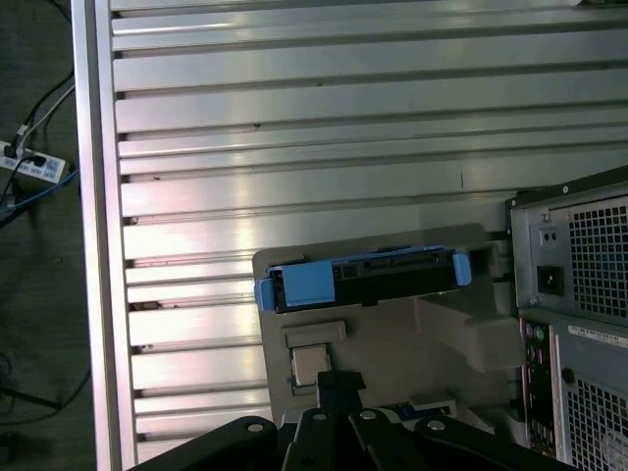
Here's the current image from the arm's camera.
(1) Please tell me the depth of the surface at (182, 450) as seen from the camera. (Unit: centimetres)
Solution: 9.5 centimetres
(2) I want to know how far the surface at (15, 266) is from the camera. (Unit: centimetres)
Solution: 117.4 centimetres
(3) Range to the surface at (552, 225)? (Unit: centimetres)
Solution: 32.2 centimetres
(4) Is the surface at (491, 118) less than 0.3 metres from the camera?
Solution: no
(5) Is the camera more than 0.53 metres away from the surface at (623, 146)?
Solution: no
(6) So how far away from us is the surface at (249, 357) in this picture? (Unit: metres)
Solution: 0.359 metres
